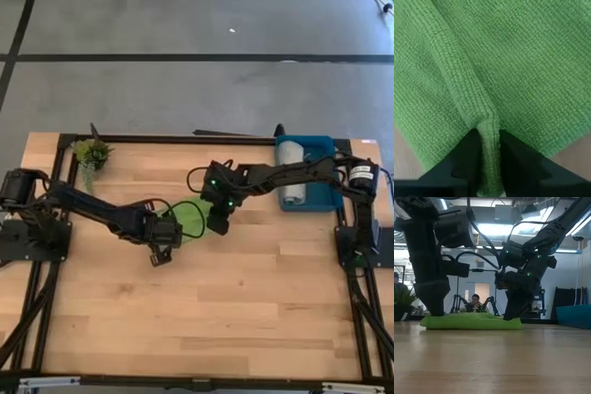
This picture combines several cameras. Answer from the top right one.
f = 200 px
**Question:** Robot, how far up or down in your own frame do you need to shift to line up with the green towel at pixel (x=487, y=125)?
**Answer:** Shift 1.3cm up to line up.

